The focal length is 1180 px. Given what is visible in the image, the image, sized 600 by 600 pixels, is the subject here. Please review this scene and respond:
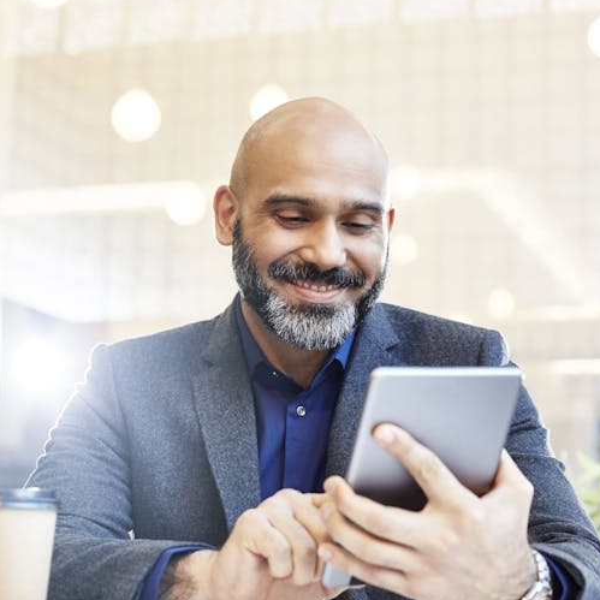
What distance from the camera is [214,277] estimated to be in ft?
13.7

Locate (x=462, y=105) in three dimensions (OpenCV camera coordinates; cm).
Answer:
(56, -68, 409)

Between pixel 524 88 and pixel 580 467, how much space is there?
1.30 metres

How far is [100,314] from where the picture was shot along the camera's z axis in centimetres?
421

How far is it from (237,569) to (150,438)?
0.46 m

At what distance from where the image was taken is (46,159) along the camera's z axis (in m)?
4.37

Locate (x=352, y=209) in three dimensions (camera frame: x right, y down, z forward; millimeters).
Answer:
(65, -111, 1445)

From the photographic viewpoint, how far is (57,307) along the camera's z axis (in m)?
4.23

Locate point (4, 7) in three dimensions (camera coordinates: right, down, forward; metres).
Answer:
(-1.12, -1.11, 4.49)

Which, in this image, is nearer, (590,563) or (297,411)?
(590,563)

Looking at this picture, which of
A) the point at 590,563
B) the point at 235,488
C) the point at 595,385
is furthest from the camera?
the point at 595,385

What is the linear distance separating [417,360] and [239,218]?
30 centimetres

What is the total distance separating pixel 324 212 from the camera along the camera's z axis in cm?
145

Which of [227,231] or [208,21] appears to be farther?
[208,21]

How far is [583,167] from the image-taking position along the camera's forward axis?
397 centimetres

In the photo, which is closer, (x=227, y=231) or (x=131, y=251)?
(x=227, y=231)

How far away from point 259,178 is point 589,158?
2672 mm

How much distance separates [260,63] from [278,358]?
2888 mm

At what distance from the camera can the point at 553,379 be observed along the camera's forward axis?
12.7ft

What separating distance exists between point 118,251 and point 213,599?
3.30 meters

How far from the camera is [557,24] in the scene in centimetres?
408

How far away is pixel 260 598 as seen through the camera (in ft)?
3.47

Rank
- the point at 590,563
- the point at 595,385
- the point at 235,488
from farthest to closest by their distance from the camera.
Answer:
1. the point at 595,385
2. the point at 235,488
3. the point at 590,563
